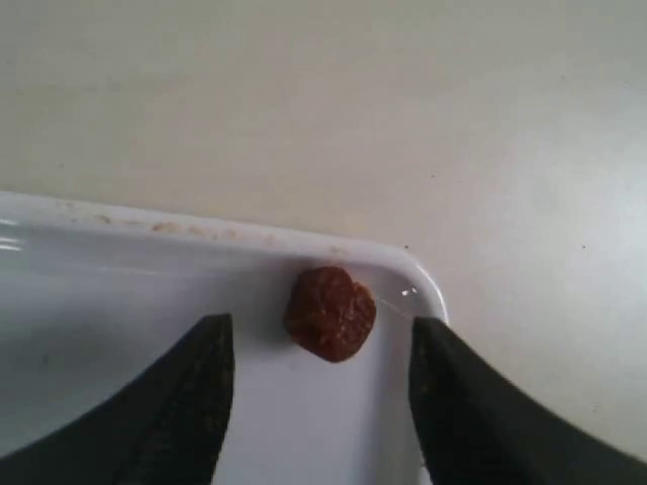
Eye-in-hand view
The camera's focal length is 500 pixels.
Comparing how far the spot at pixel (350, 172) and the white tray seen at (121, 293) are from the camera, the farther is the spot at pixel (350, 172).
The estimated depth of the spot at pixel (489, 337) from the camera is 18 centimeters.
Seen from the camera, the spot at pixel (464, 381) lies at a depth of 9 centimeters.
As the crow flies, the spot at pixel (62, 30) to the white tray seen at (121, 293) is 7 centimeters.
Between the spot at pixel (303, 52) and the spot at pixel (62, 30), the one that lies farther from the camera is the spot at pixel (303, 52).
The picture puts the spot at pixel (377, 196) at a depth of 16 centimeters.
